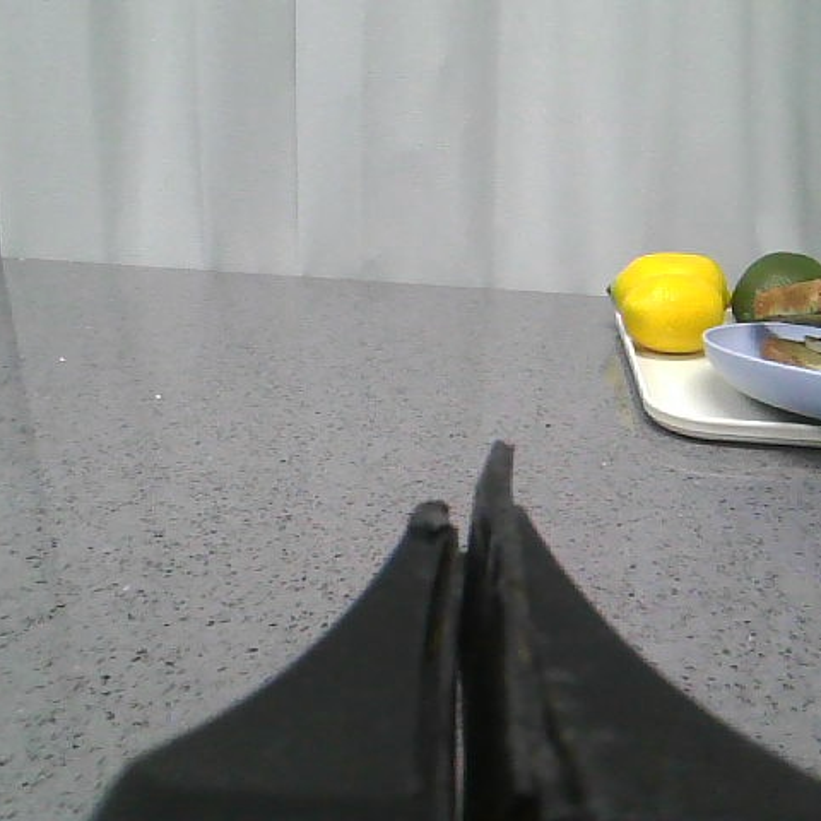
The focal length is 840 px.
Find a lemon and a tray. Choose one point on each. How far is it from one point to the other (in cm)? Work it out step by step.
Lemon: at (673, 308), depth ≈ 57.3 cm
Tray: at (688, 397), depth ≈ 51.5 cm
Offset in the image plane ≈ 5.9 cm
Depth offset = 57.3 - 51.5 = 5.8 cm
Total distance = √(offset in the image plane² + depth offset²) = √(5.9² + 5.8²) = 8.3 cm
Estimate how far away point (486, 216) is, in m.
0.773
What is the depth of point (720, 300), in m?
0.594
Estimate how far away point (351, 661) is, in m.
0.076
